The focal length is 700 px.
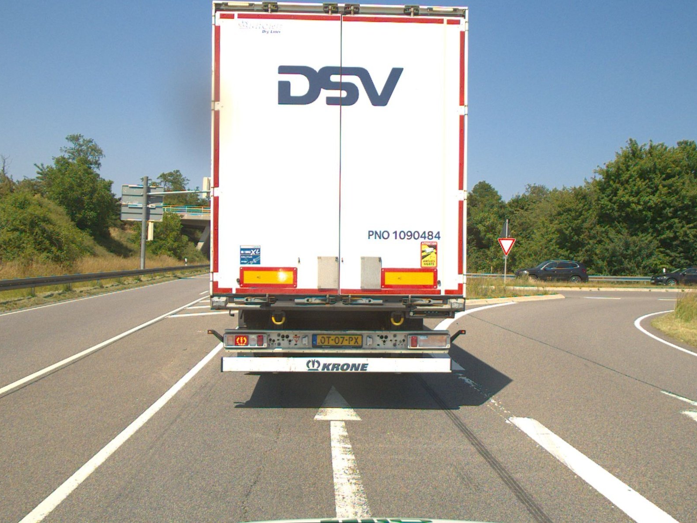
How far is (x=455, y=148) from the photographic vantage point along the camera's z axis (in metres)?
7.48

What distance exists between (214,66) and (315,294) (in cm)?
235

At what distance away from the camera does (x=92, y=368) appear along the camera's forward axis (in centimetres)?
968

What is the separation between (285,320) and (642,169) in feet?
160

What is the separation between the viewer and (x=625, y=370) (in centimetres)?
1034

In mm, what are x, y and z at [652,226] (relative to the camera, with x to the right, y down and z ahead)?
(22749, -2498, 52881)

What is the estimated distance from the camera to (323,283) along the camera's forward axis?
727 cm

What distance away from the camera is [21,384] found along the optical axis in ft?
27.7

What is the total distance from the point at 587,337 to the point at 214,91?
11.1 metres

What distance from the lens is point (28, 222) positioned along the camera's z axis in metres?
33.8

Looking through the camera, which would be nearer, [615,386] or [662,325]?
[615,386]

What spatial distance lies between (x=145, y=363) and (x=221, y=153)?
445 centimetres

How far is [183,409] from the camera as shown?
22.8 ft

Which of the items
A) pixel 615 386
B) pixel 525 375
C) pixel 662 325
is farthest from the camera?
pixel 662 325

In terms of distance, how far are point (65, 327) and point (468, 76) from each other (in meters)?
11.3

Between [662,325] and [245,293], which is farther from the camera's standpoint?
[662,325]

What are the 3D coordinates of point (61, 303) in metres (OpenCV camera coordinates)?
(-9.22, 1.30, 22.47)

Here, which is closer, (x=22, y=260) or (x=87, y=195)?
(x=22, y=260)

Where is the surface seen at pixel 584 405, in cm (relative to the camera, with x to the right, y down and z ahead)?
(257, 149, 771)

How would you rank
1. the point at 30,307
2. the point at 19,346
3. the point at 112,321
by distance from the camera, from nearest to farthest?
the point at 19,346
the point at 112,321
the point at 30,307

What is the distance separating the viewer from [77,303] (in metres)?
22.9

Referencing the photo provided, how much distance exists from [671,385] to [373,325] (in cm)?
391

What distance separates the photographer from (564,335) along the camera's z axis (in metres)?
15.3
